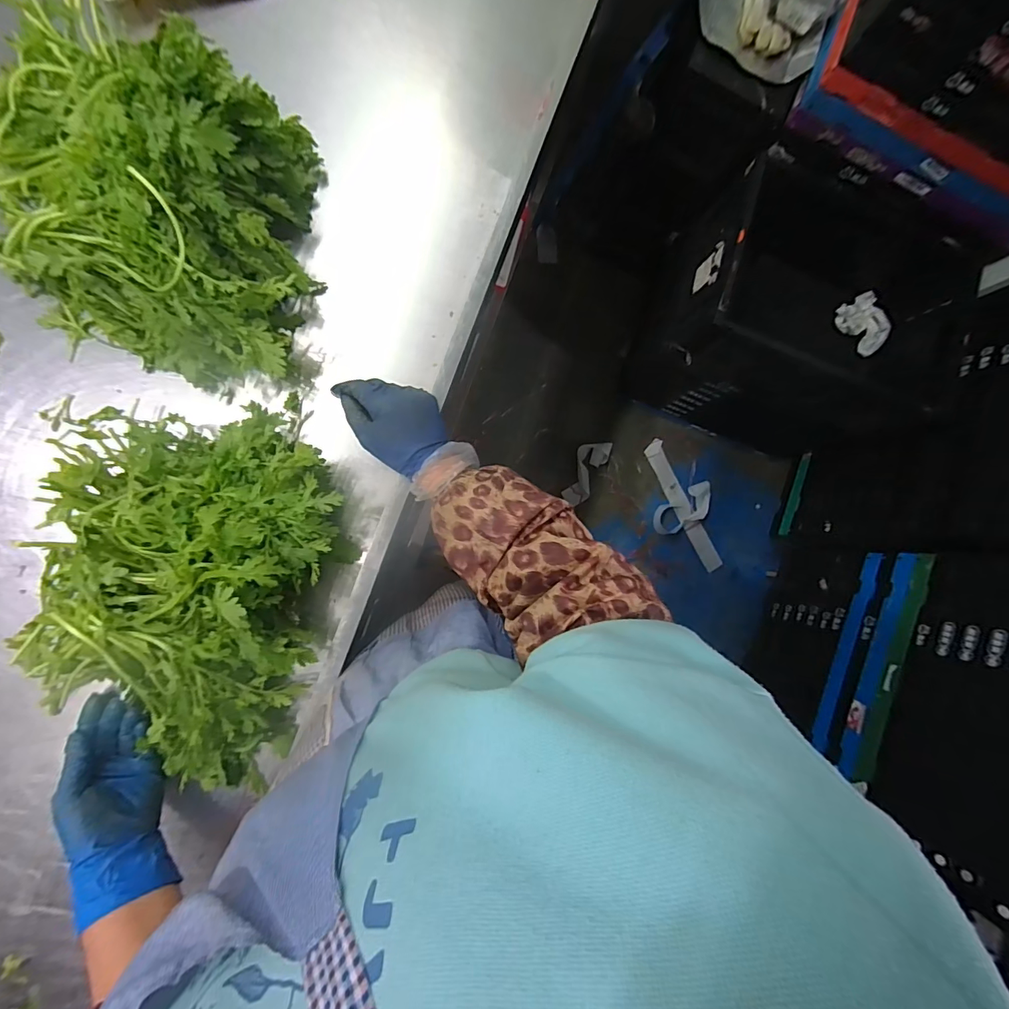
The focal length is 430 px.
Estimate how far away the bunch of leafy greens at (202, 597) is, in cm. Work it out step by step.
Opposite edges: (253, 403), (253, 794)
Physical size ≈ 36.3 cm
Size in pixels = 794 − 403 = 391 px
Distance from the camera = focal length × physical size ÷ size in pixels = 430 × 36.3 ÷ 391 = 39.9 cm
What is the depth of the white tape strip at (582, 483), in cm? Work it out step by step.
Opposite edges: (597, 443), (574, 507)
Physical size ≈ 21.6 cm
Size in pixels = √((597 − 574)² + (507 − 443)²) = 68 px
Distance from the camera = focal length × physical size ÷ size in pixels = 430 × 21.6 ÷ 68 = 136.6 cm
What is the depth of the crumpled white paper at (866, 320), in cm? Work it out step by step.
Opposite edges: (842, 303), (872, 355)
Physical size ≈ 15.6 cm
Size in pixels = √((872 − 842)² + (355 − 303)²) = 60 px
Distance from the camera = focal length × physical size ÷ size in pixels = 430 × 15.6 ÷ 60 = 111.8 cm
